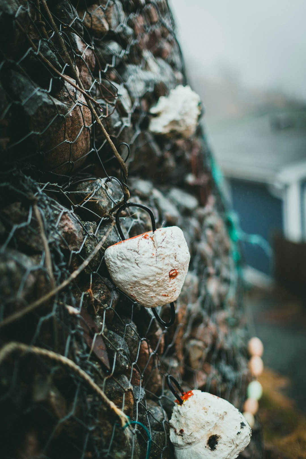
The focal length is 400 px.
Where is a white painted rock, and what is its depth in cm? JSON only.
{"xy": [150, 265], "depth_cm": 55.1}
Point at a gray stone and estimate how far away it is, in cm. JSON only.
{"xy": [98, 195], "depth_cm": 65.1}
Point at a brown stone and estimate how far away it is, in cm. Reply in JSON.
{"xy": [68, 134], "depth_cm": 60.3}
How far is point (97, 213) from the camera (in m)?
0.640
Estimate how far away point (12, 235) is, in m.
0.475
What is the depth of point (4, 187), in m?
0.514
